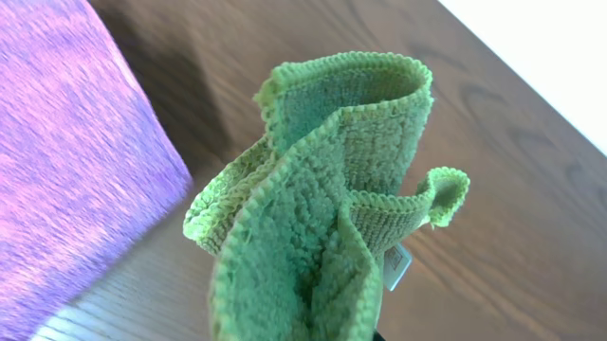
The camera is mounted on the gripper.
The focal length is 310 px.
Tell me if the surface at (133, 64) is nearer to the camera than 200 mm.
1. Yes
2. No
2.

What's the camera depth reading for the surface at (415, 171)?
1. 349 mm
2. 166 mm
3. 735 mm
1.

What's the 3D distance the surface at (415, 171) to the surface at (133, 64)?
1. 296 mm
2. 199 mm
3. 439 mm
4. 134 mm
1.

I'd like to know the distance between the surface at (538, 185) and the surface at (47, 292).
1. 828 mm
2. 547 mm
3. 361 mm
2.

